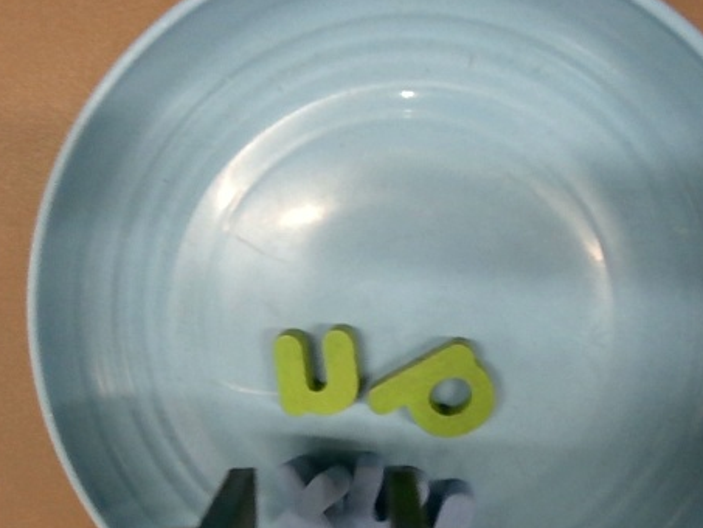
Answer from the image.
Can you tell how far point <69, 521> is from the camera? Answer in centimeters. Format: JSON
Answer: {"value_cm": 20}
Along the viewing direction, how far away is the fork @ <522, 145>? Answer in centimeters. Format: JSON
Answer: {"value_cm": null}
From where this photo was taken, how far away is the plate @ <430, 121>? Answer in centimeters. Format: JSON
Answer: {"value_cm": 16}
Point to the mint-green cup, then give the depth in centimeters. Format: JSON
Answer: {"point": null, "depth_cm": null}
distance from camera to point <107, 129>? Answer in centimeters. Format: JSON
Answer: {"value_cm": 16}
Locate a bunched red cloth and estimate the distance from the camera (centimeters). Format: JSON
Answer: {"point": null, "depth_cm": null}
